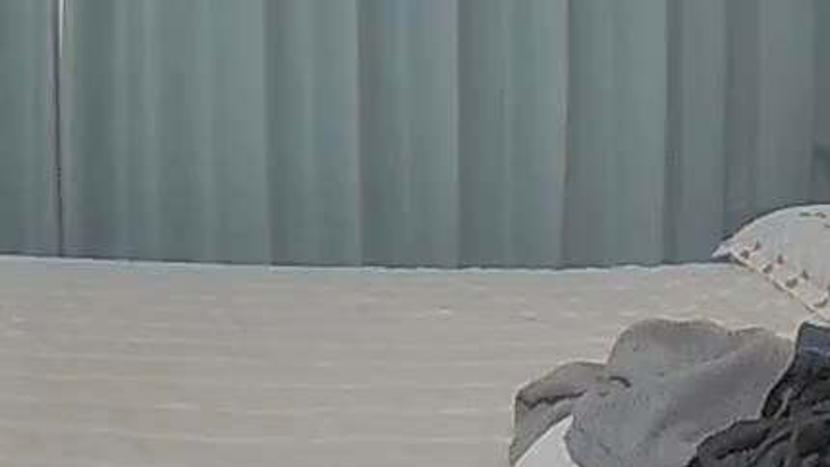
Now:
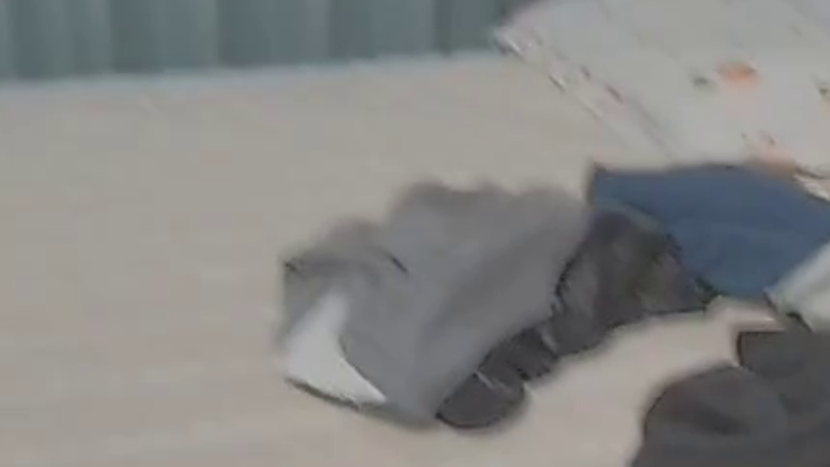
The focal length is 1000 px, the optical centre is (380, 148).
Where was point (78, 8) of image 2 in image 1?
[332, 206]
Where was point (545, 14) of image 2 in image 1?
[768, 226]
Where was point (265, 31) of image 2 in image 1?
[503, 238]
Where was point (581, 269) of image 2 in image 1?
[788, 396]
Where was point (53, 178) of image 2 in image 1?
[309, 332]
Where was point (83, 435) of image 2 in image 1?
out of view
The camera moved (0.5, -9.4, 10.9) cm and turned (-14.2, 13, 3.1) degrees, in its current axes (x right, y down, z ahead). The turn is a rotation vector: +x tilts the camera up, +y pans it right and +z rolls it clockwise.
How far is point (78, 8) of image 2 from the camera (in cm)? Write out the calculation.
Match in image 1: (332, 206)
Lens distortion: too large to triangulate
Depth ≈ 172.3 cm
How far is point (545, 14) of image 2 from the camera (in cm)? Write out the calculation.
Match in image 1: (768, 226)
Lens distortion: too large to triangulate
Depth ≈ 152.2 cm
